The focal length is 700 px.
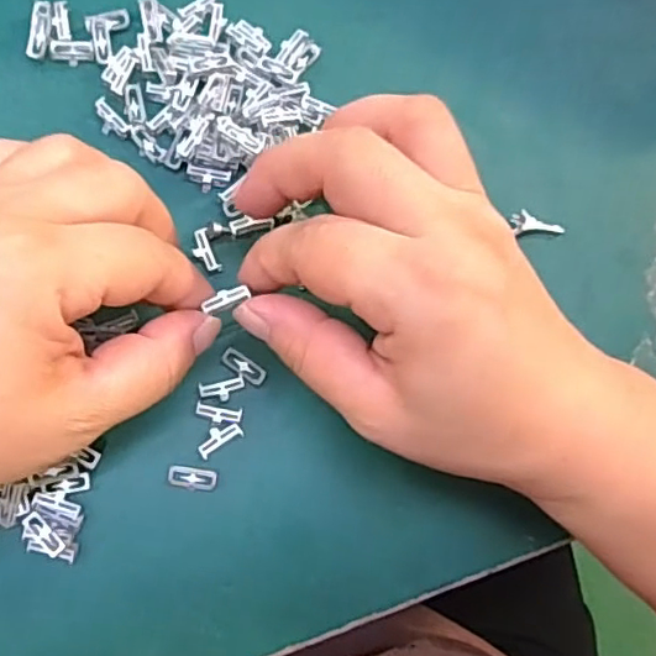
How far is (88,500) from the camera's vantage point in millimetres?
231

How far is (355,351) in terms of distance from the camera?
0.21 metres

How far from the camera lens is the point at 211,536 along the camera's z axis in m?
0.24

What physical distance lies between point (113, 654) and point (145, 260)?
0.439 feet

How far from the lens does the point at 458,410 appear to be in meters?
0.19

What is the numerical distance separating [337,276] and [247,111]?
106mm

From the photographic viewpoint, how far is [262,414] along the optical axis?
24.9 centimetres

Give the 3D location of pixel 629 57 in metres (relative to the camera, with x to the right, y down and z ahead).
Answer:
(0.118, -0.108, 0.308)

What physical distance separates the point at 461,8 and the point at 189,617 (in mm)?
258

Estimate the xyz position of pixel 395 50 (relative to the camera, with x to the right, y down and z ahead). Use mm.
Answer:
(24, -110, 292)

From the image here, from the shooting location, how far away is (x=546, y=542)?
0.26 meters

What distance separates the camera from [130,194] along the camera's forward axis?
19.9 cm

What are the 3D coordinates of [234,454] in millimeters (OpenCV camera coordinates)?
(-35, 45, 244)

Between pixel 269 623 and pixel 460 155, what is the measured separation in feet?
0.53

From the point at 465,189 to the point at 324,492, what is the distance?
11.3cm

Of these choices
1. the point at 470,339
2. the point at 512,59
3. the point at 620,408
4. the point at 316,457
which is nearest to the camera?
the point at 470,339

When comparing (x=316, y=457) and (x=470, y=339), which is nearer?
(x=470, y=339)

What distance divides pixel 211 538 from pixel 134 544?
27 millimetres

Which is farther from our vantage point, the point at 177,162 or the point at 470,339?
the point at 177,162

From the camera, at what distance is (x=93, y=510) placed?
231 millimetres

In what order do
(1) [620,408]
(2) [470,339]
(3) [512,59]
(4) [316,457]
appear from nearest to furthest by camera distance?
(2) [470,339], (1) [620,408], (4) [316,457], (3) [512,59]

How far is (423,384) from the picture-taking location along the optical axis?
0.633ft
